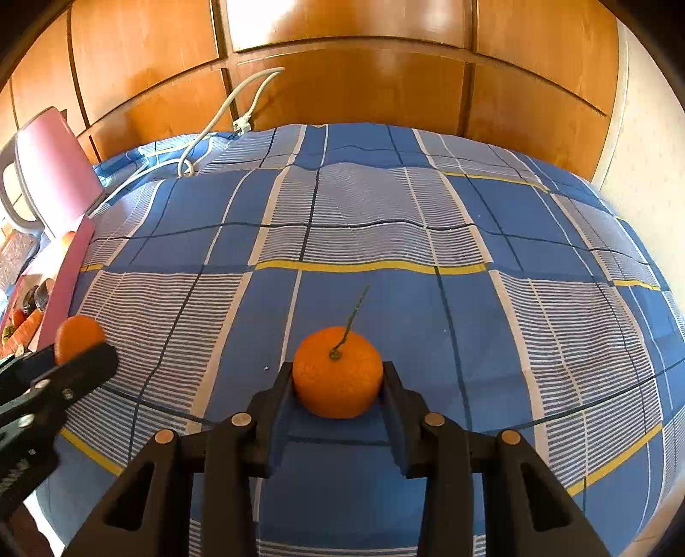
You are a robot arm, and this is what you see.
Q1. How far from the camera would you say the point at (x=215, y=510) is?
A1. ~4.1 centimetres

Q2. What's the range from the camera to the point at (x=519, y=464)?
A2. ~5.0 centimetres

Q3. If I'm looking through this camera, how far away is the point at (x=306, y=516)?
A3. ~8.0 centimetres

